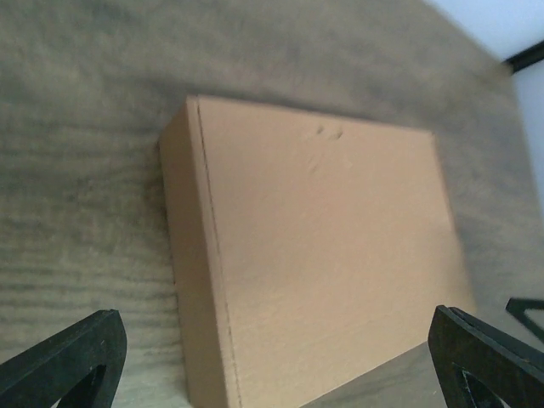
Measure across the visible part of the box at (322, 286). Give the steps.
Physical size ≈ 18.2 cm
Opposite edges: (302, 112), (335, 388)
Size in the image = √((335 - 302)² + (388 - 112)²) = 278 px
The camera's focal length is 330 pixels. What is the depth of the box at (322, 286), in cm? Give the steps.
Distance from the camera = focal length × physical size / size in the image = 330 × 18.2 / 278 = 21.6 cm
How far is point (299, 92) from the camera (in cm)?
33.0
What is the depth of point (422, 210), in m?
0.30
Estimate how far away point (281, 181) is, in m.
0.21
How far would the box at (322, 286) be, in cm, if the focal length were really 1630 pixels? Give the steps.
Distance from the camera = focal length × physical size / size in the image = 1630 × 18.2 / 278 = 106.7 cm
